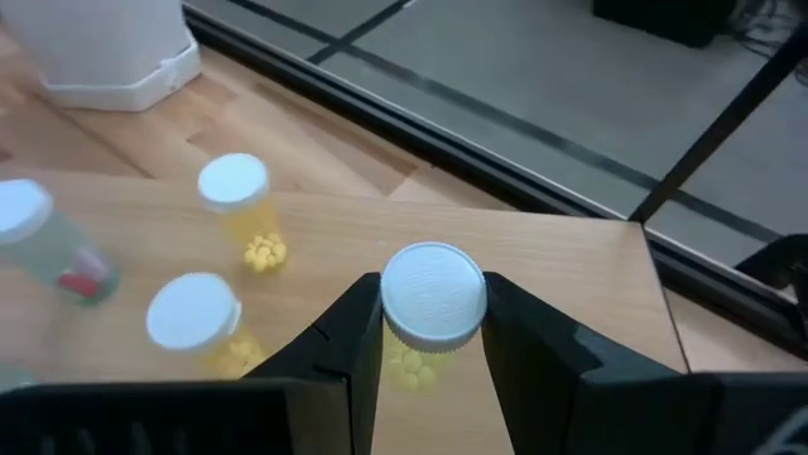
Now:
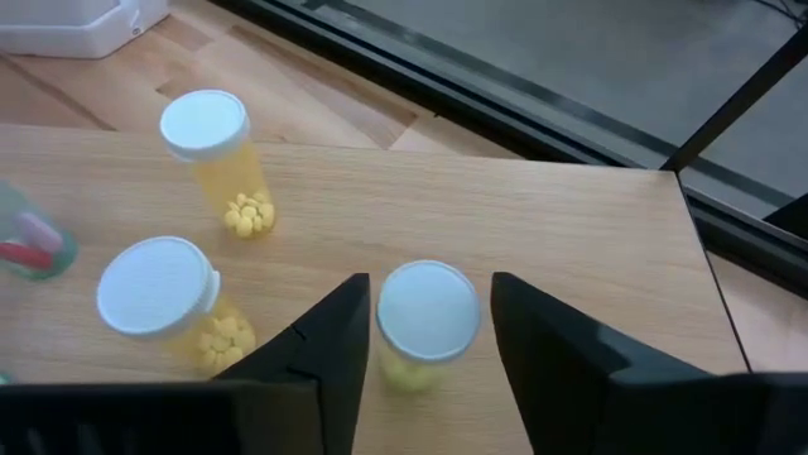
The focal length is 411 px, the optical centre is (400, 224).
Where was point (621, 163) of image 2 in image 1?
[599, 214]
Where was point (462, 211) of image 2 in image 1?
hidden
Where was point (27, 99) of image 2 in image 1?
[78, 147]
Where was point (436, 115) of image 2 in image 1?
[433, 166]
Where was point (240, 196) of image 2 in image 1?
[257, 238]
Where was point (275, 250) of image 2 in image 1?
[286, 285]
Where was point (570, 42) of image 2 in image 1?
[575, 88]
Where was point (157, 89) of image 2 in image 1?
[187, 139]
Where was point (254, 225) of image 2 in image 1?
[268, 262]
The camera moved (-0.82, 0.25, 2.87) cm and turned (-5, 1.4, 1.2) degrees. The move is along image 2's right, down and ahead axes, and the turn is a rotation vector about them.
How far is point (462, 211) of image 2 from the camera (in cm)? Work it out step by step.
Match in image 1: hidden, so can't triangulate
Depth by eye ≈ 18.9 cm
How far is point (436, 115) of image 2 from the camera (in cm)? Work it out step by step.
Match in image 1: (433, 166)
Lens distortion: small
Without the rotation = (433, 166) rotated by (5, -1.4, -1.2) degrees = (422, 128)
Shift in x = 422 − 436 = -14 px
Pixels from centre = 422 − 400 = 22 px
Depth = (focal length × move right − pixels from centre × move ahead) / shift = (411 × (-0.82) − 22 × 2.87) / (-14) = (-337.02 − 63.14) / (-14) = -400.16 / (-14) = 28.6 cm
